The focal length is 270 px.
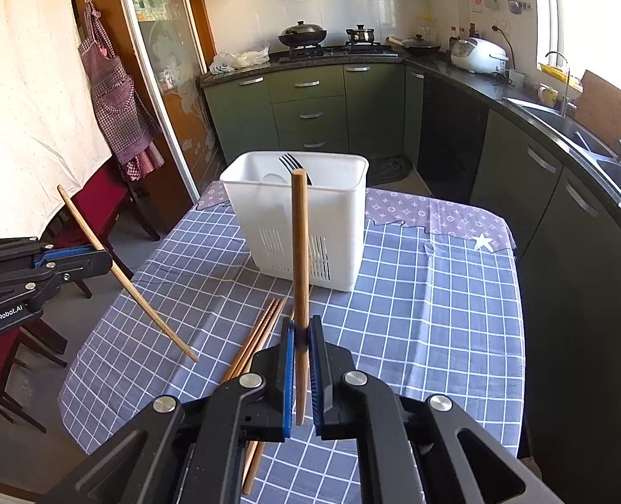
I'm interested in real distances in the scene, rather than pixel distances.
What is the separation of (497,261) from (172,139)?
1.304 m

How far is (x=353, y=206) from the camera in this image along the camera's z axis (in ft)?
0.783

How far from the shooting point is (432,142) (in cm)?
131.7

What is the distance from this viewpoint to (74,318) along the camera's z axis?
4.000 feet

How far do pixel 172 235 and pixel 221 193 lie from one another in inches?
5.45

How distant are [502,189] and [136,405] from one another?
3.722ft

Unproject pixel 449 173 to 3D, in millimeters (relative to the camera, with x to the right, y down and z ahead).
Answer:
(697, -393, 1205)

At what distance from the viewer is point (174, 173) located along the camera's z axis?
1.242m

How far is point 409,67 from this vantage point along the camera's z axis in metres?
1.295

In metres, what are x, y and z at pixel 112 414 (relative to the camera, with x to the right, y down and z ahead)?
(-0.255, 0.210, 0.239)

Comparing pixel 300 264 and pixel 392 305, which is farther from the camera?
pixel 392 305

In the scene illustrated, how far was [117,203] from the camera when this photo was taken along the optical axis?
3.987 ft

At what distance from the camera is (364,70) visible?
4.538ft

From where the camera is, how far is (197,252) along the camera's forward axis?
42.6 cm

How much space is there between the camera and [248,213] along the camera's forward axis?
0.941 ft

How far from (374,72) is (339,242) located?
1.615 metres

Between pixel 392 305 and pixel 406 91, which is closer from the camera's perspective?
pixel 392 305

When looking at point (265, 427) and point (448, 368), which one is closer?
point (265, 427)

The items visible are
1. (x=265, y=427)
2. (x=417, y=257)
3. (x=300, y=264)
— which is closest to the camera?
(x=265, y=427)

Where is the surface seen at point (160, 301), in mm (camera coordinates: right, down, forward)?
(-224, 73, 362)

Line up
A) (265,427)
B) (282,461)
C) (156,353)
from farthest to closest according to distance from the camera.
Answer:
(156,353)
(282,461)
(265,427)

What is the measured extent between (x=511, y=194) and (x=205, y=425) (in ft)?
3.344

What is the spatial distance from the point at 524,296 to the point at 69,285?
2588 millimetres
